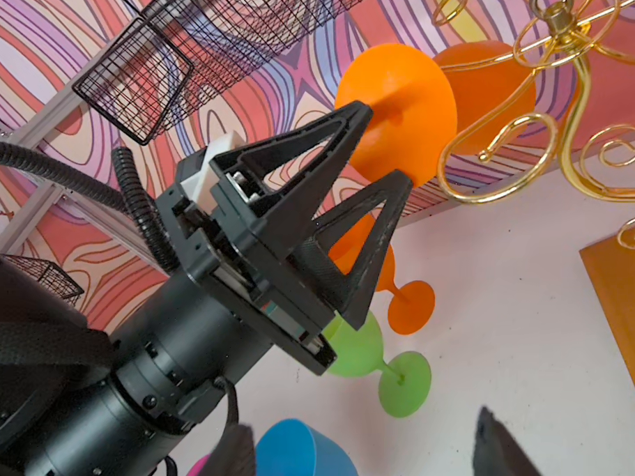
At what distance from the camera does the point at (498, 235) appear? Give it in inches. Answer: about 24.0 in
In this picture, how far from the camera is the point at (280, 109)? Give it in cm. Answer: about 70.0 cm
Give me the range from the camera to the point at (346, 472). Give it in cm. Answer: about 43.5 cm
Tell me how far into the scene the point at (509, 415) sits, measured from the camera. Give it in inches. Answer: about 18.9 in
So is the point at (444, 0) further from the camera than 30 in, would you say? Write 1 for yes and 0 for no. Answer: 0
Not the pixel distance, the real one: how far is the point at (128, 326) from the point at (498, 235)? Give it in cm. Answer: about 50.8 cm
